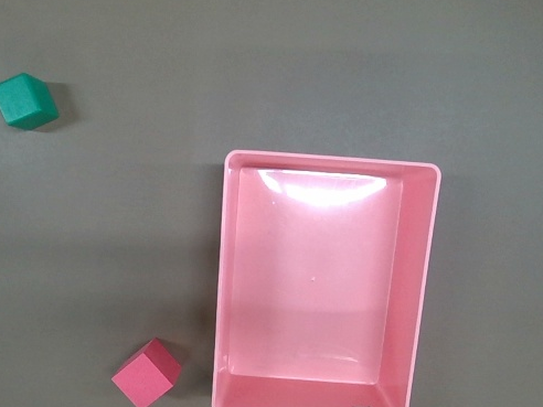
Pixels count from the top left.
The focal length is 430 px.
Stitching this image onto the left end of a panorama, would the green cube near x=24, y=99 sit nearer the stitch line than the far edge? No.
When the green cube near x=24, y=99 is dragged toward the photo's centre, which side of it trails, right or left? Left.
